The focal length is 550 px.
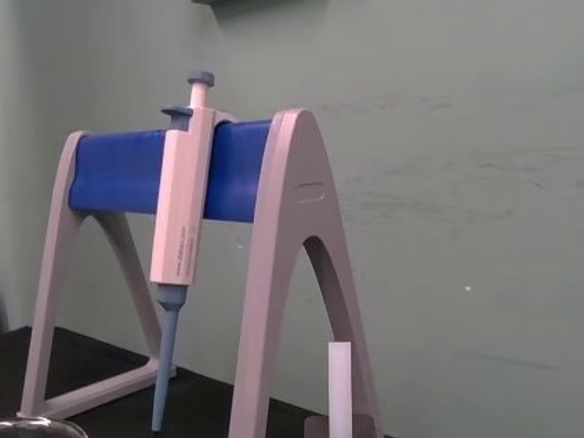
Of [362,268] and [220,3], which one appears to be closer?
[362,268]

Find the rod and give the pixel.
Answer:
(338, 411)

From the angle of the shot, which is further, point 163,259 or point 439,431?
point 439,431

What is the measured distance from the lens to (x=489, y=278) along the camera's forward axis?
0.662 meters

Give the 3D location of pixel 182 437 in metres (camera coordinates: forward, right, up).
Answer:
(0.476, -0.096, -0.193)

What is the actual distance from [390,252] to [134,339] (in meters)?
0.665

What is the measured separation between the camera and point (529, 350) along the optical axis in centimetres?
64.2

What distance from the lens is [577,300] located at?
601mm

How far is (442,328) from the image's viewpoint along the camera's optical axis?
2.329 ft

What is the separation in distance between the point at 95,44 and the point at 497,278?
0.883m

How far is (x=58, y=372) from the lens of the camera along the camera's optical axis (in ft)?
2.104

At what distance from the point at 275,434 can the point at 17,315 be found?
1285 mm

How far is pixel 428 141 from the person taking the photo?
688 millimetres

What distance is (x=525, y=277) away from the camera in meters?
0.634

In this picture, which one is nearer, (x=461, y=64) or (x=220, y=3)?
(x=461, y=64)

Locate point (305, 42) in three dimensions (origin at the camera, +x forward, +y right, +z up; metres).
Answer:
(0.784, 0.020, 0.252)

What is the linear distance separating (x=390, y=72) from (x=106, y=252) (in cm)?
75.4

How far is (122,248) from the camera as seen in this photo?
56.4 centimetres
